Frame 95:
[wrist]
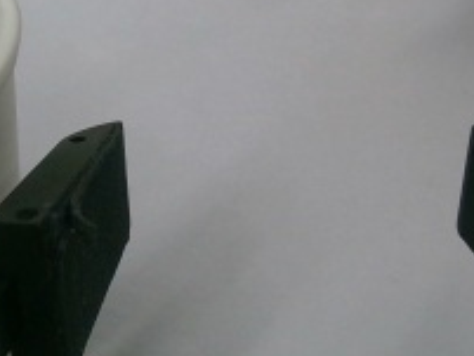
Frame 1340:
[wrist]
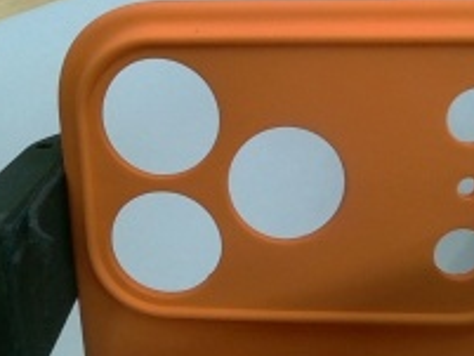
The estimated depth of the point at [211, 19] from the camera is 72 millimeters.
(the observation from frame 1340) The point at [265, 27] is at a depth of 71 millimeters.
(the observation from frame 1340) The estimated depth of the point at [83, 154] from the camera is 79 millimeters.
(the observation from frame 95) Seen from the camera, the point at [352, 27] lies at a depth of 248 millimeters.
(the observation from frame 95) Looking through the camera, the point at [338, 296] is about 167 millimeters away.
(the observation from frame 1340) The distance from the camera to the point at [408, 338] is 85 millimeters.
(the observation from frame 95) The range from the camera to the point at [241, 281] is 161 millimeters.
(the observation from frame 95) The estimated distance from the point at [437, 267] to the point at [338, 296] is 42 millimeters.
